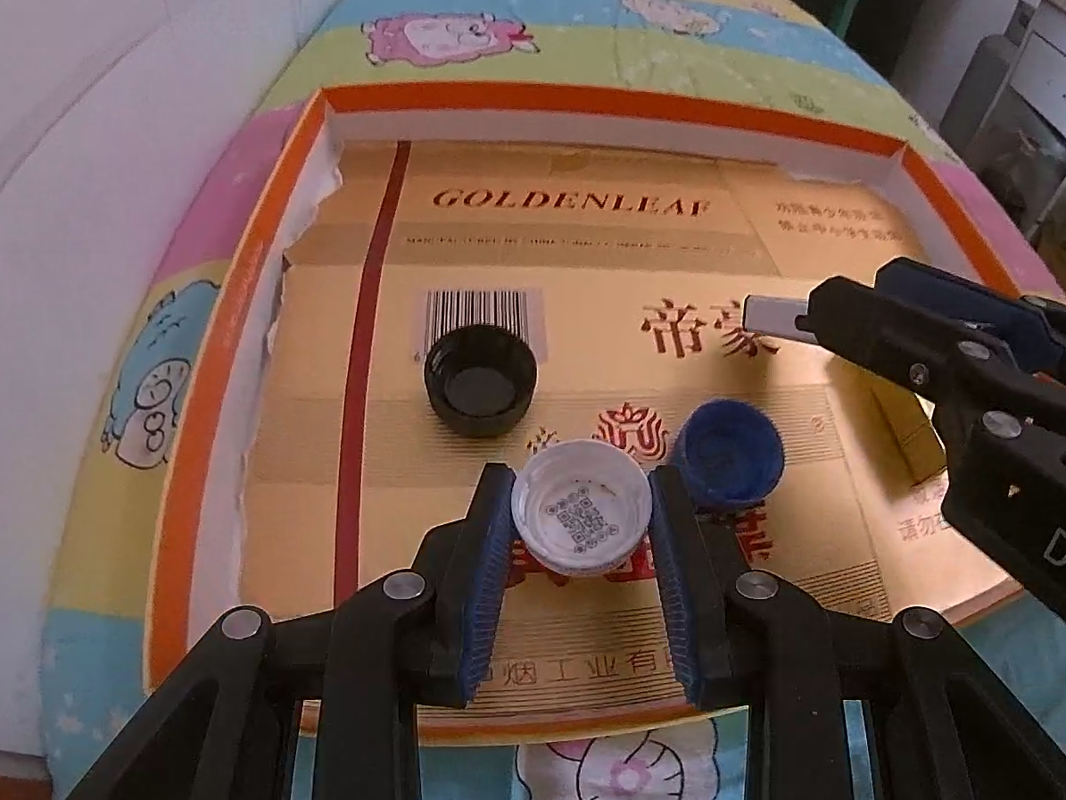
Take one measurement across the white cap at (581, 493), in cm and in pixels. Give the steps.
True size ≈ 3.1 cm
Edge pixels: (581, 438), (581, 577)
Size in pixels = 577 - 438 = 139 px
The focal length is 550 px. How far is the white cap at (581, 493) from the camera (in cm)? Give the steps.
Distance = focal length * true size / size in pixels = 550 * 3.1 / 139 = 12.3 cm
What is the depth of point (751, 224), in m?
0.227
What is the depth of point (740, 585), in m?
0.078
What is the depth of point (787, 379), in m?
0.175
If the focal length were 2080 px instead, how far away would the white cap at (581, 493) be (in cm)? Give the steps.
Distance = focal length * true size / size in pixels = 2080 * 3.1 / 139 = 46.4 cm
